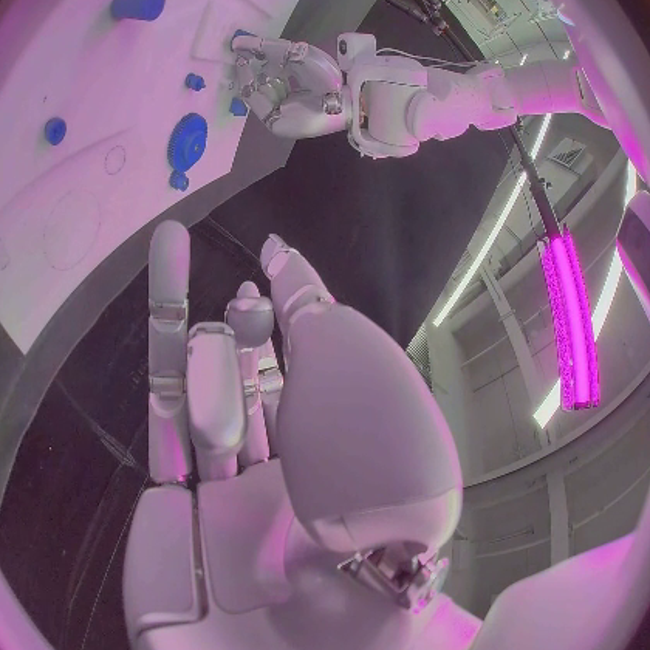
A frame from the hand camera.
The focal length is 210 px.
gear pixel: column 188, row 140
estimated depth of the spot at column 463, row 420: 203.6 centimetres
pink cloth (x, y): no pink cloth in view
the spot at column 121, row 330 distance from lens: 50.8 centimetres
